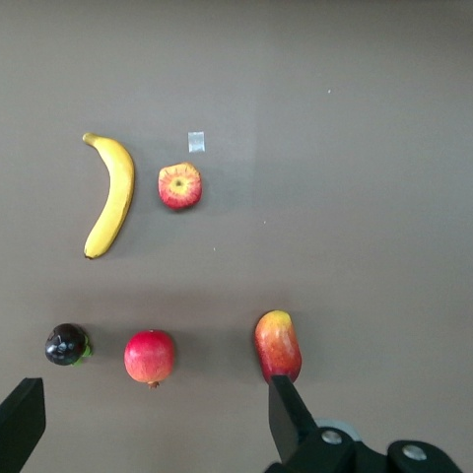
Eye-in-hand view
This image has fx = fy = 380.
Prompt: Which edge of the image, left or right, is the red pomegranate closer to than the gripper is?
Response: left

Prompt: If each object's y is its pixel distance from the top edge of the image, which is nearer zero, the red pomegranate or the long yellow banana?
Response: the long yellow banana

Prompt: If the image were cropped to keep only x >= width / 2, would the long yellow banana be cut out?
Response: yes

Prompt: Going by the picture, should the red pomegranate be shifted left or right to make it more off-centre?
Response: left

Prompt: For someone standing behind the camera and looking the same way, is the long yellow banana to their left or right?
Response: left

